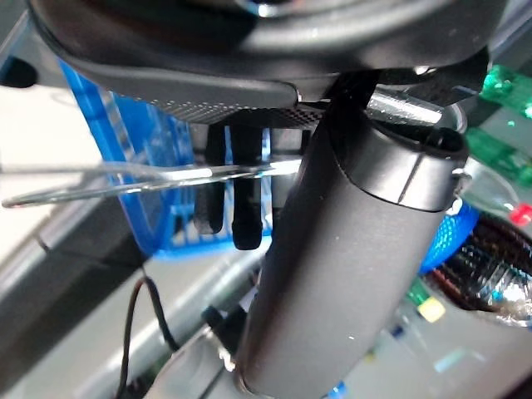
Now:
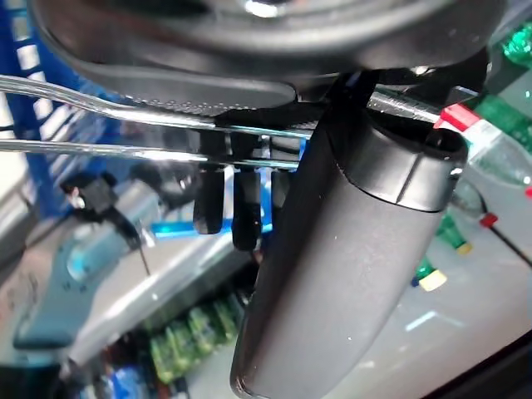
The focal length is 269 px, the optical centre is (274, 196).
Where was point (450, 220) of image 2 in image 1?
hidden
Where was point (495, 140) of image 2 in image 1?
[474, 170]
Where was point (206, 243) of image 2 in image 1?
[210, 282]
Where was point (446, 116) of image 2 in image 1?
hidden
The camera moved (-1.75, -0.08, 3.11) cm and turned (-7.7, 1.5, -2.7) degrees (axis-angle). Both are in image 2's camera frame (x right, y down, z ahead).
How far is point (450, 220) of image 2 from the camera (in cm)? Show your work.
In image 1: hidden, so can't triangulate
Depth: about 57.3 cm
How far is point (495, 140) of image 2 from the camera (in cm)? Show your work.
In image 1: (474, 170)
Lens distortion: small
With the camera's turn undone = (474, 170) rotated by (7.7, -1.5, 2.7) degrees = (469, 143)
Parallax in x = 469 - 495 = -26 px
Pixels from centre = 469 - 274 = 195 px
Depth = (focal length * move right - pixels from centre * move ahead) / parallax = (269 * (-1.75) - 195 * 3.11) / (-26) = (-470.75 - 606.45) / (-26) = -1077.2 / (-26) = 41.4 cm
